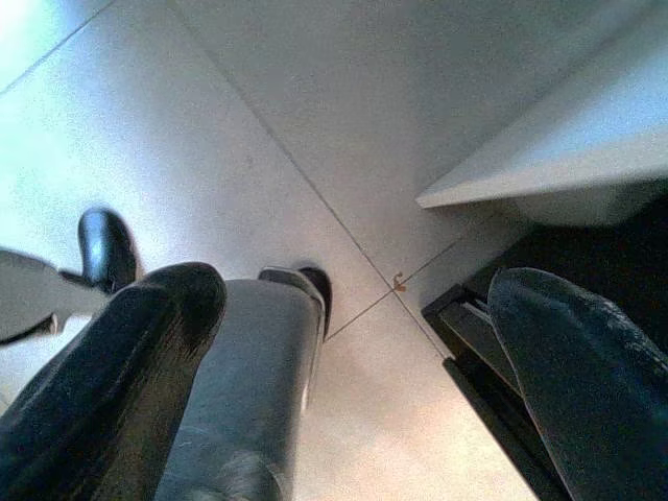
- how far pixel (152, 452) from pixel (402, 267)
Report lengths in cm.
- 58.0 cm
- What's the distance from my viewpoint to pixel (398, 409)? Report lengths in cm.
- 66.5 cm
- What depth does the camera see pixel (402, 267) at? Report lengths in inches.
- 24.9 in
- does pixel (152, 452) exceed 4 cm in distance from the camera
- yes
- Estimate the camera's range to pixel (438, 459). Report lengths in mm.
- 670 mm
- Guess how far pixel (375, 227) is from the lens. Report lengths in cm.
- 62.5 cm
